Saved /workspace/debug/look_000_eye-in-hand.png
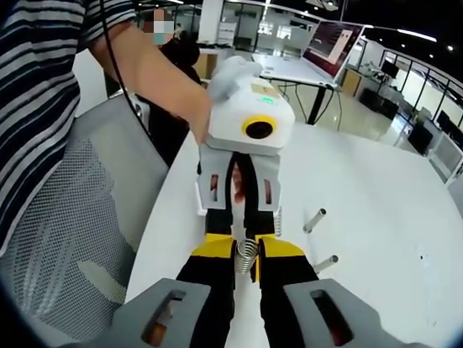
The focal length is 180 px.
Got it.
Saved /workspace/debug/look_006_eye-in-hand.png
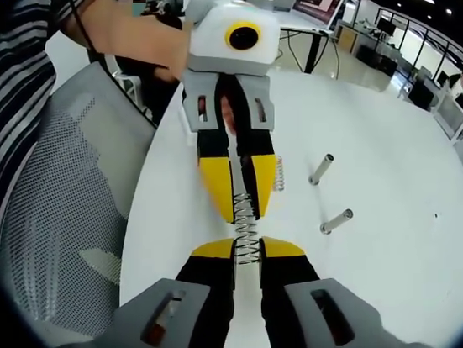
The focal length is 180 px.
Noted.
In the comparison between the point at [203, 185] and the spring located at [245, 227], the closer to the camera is the spring located at [245, 227].
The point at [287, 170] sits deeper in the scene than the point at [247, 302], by 9.6cm.
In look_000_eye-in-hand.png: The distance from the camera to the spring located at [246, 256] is 11.5cm.
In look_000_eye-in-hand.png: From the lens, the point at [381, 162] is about 44.5cm away.
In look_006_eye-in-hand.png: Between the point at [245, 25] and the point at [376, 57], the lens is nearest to the point at [245, 25].
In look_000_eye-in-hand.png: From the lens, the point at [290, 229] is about 27.4cm away.
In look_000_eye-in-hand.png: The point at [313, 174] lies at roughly 37.4cm from the camera.
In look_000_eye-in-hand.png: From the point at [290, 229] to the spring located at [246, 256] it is 18.5cm.
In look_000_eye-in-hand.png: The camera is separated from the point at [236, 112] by 13.0cm.
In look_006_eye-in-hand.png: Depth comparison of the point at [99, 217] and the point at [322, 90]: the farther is the point at [322, 90].
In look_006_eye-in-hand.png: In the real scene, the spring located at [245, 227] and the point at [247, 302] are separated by 10.9cm, point to point.
